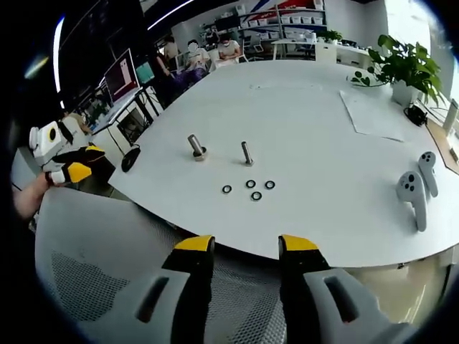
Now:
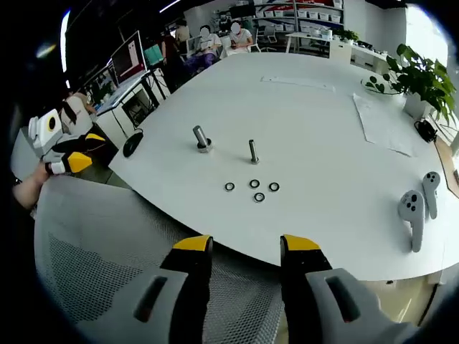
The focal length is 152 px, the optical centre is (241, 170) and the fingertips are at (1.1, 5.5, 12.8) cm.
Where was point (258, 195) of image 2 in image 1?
[255, 194]
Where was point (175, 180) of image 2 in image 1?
[173, 188]
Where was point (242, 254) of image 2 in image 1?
[245, 253]
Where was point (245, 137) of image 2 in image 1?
[238, 140]
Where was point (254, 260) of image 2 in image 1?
[258, 257]
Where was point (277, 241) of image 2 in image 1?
[275, 241]
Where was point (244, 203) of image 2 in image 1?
[241, 204]
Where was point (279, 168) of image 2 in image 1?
[273, 167]
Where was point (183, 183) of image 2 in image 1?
[181, 190]
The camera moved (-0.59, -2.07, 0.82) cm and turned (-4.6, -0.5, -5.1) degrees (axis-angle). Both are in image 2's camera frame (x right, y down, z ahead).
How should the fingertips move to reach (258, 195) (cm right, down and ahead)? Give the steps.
Same point in image 1: (255, 194)
Lens distortion: too large to triangulate
Depth by eye ≈ 26.8 cm
Right of the camera ≈ 3.2 cm
Down from the camera ≈ 4.6 cm
From the fingertips = (right, down, depth) - fingertips = (3.2, 4.6, 26.8) - (1.1, 5.5, 12.8) = (2.1, -0.9, 14.0) cm
Between the fingers? no
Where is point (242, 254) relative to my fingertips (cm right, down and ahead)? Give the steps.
Same point in image 1: (245, 253)
Lens distortion: too large to triangulate
Depth by eye ≈ 22.3 cm
Right of the camera ≈ 0.2 cm
Down from the camera ≈ 14.0 cm
From the fingertips = (right, down, depth) - fingertips = (0.2, 14.0, 22.3) - (1.1, 5.5, 12.8) = (-0.9, 8.5, 9.5) cm
Between the fingers? no
